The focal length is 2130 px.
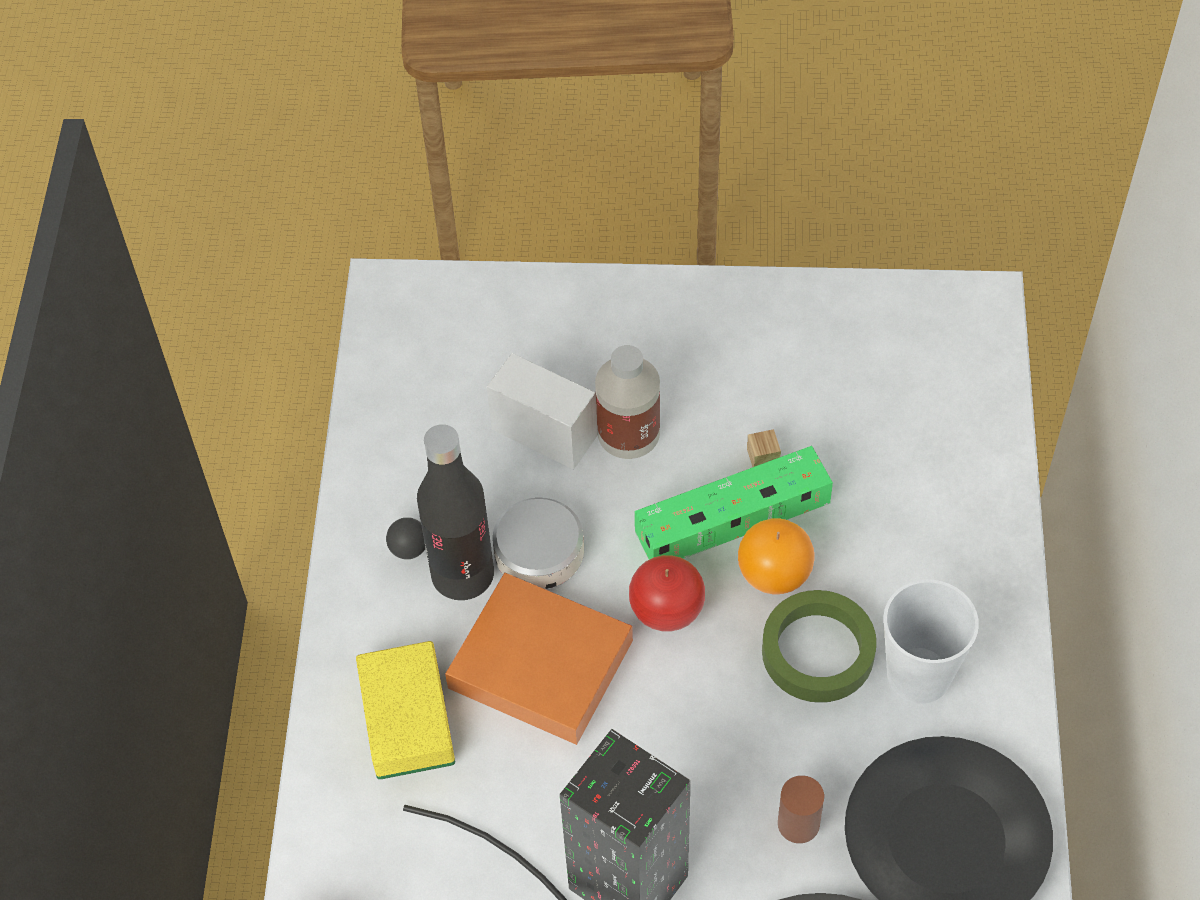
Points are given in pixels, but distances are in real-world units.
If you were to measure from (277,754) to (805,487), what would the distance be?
104.0 cm

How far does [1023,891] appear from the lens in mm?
1814

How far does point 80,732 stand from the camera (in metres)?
2.112

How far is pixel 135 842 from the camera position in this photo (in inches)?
91.83

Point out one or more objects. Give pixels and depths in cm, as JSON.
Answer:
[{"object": "bottle", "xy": [628, 404], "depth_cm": 200.4}, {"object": "ball", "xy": [405, 538], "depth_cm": 199.4}]

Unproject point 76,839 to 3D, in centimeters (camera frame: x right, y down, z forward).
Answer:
(-51.7, 38.4, 210.6)

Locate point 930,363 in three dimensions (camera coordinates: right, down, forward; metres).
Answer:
(0.330, -0.086, 2.132)

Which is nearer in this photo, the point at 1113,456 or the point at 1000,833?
the point at 1000,833

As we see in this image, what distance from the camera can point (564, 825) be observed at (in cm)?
172.1

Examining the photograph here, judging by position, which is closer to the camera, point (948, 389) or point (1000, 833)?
point (1000, 833)

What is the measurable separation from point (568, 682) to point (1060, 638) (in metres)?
0.749

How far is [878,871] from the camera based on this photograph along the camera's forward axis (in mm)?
1831

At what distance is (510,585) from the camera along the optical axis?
197.1 centimetres

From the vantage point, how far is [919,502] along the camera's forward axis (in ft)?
6.709

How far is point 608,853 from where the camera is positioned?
5.587 feet

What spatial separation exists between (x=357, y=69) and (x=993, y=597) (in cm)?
178.2

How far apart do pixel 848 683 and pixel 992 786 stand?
15.5cm

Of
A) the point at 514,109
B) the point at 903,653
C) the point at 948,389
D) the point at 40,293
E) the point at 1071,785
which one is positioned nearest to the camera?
the point at 903,653
